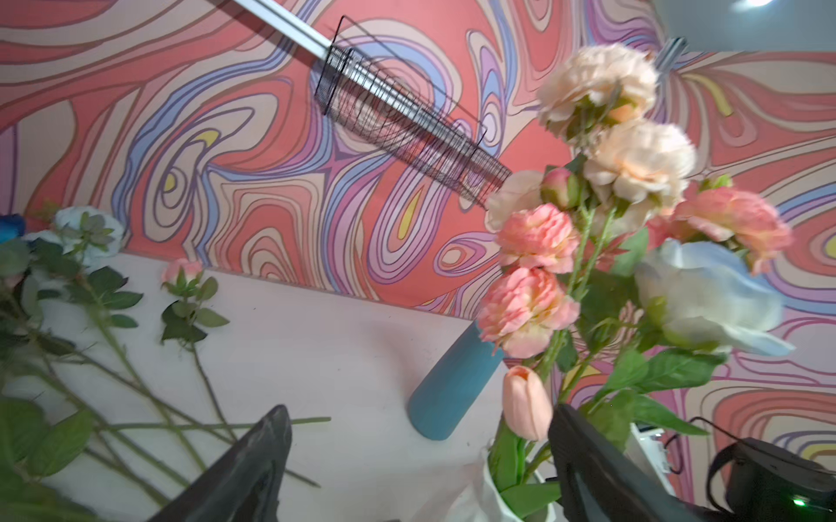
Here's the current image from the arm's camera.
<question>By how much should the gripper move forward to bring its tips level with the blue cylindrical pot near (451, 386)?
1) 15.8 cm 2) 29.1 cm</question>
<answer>2)</answer>
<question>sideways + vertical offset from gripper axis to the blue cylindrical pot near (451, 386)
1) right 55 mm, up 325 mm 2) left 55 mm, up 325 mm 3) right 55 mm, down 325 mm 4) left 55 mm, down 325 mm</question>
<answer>3)</answer>
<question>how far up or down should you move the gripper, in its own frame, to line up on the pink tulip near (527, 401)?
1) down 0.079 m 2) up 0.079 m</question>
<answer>1)</answer>
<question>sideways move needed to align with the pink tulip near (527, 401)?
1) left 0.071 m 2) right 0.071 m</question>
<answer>2)</answer>
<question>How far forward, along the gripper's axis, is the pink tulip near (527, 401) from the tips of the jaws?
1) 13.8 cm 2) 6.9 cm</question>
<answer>2)</answer>
